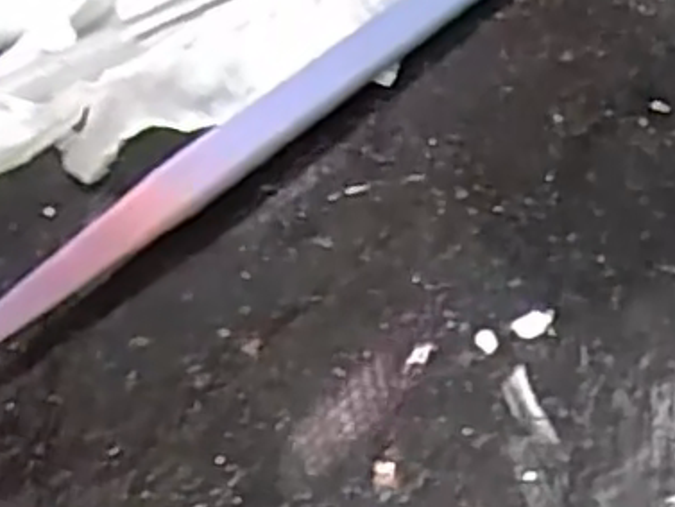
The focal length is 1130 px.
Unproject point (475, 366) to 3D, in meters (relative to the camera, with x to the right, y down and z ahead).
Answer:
(0.018, 0.015, 0.148)

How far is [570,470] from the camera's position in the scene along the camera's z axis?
13.5 cm

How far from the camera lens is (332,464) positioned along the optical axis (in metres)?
0.139

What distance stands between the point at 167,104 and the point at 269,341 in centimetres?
4.9

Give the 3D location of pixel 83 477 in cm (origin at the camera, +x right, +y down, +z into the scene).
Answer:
(-3.2, 2.8, 14.3)

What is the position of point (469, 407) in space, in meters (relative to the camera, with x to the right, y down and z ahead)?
(0.017, 0.019, 0.143)

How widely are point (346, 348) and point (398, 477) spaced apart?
0.070ft

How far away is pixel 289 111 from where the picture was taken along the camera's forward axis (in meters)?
0.181

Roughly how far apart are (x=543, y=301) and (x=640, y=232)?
0.019 metres

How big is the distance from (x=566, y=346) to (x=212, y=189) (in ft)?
0.195

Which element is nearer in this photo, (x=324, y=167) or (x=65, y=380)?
(x=65, y=380)

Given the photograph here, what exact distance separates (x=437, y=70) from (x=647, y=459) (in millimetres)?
82

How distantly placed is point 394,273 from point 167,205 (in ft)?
0.119

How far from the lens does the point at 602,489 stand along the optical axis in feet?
0.434

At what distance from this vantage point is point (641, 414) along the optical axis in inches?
5.48

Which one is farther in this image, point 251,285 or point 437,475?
point 251,285

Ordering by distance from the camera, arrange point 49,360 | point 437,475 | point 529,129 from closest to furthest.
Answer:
point 437,475 → point 49,360 → point 529,129

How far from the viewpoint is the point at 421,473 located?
0.449 feet

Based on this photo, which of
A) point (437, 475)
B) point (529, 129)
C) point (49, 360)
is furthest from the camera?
point (529, 129)

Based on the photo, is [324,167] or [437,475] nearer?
[437,475]

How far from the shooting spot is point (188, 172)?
173 millimetres

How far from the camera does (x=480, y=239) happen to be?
6.43 inches

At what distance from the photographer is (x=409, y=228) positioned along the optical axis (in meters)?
0.167
